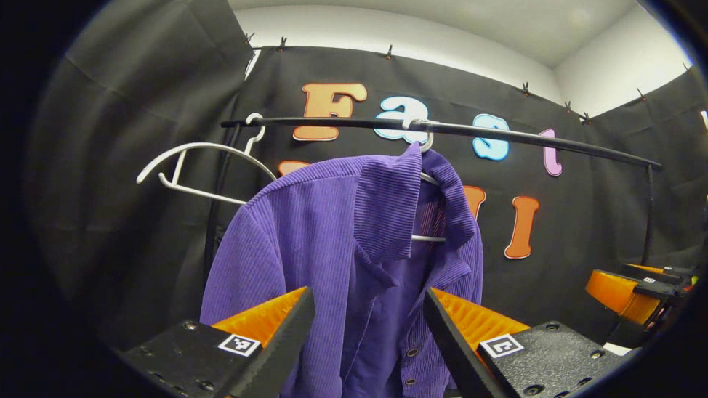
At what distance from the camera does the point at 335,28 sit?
114.9cm

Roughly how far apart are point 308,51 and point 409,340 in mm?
1187

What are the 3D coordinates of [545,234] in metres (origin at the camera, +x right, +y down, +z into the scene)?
(0.838, 0.205, 0.764)

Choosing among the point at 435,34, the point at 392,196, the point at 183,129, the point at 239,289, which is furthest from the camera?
the point at 435,34

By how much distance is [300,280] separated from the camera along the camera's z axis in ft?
0.71

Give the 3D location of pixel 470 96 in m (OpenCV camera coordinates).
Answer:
(0.520, -0.518, 0.852)

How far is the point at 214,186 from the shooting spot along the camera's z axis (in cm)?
77.9

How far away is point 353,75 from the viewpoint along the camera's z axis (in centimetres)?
85.4

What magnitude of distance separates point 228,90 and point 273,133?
30.4 centimetres

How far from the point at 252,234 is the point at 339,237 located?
84 millimetres

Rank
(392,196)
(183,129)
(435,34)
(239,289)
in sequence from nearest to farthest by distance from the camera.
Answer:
(239,289) → (392,196) → (183,129) → (435,34)

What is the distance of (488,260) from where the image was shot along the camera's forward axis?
0.80m

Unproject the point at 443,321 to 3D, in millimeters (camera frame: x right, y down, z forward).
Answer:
(46, 78, 105)

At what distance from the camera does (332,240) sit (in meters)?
0.22

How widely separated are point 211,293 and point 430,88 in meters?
1.04

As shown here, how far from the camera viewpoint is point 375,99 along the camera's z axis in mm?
851

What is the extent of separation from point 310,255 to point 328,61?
0.98 meters

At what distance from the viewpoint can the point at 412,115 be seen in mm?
835

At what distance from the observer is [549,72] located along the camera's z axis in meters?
1.34

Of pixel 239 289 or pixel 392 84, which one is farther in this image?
pixel 392 84

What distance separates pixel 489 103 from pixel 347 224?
101.8 centimetres
